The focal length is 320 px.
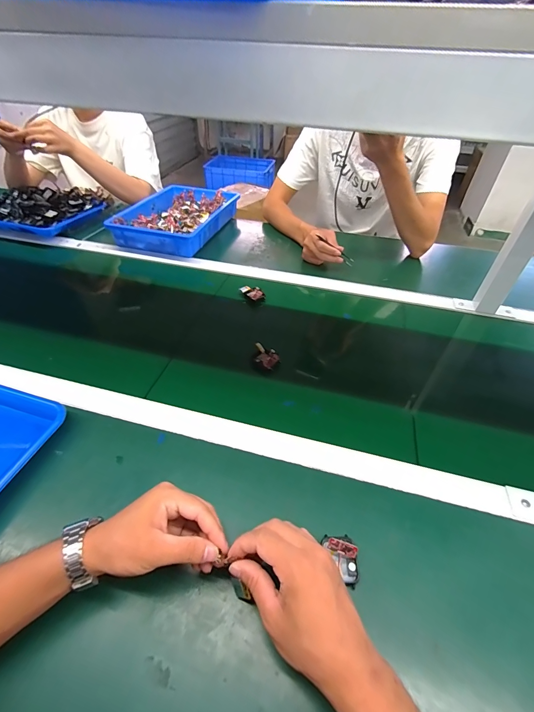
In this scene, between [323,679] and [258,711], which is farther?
[258,711]

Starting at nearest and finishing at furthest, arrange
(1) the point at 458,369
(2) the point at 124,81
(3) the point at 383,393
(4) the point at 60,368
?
(2) the point at 124,81, (4) the point at 60,368, (1) the point at 458,369, (3) the point at 383,393

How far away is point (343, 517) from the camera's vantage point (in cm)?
37.8

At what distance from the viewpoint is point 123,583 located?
32.7 cm

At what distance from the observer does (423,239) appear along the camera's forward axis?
0.79m

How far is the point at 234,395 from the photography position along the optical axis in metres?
0.52

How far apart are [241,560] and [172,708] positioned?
126 mm

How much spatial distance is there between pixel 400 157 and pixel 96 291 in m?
0.92

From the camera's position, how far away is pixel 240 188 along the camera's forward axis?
2358 mm

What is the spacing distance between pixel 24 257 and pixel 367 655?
3.723 feet

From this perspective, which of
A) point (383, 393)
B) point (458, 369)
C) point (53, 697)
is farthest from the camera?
point (383, 393)

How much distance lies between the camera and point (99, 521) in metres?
0.31

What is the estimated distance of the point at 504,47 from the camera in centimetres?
16.6

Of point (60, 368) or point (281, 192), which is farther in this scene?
point (281, 192)

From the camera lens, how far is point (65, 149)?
2.658ft

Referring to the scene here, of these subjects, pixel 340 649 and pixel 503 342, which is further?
pixel 503 342

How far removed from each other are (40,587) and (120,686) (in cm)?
10.9

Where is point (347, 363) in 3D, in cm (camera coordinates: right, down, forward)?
(33.1, 2.9, 131.5)

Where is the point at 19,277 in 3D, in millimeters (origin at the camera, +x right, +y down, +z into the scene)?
(-749, -237, 973)

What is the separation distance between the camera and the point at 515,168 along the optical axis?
1893 millimetres

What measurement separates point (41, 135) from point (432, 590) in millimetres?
1134

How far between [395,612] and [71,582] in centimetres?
30.8

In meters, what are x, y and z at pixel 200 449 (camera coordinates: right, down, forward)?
(-0.090, 0.127, 0.438)
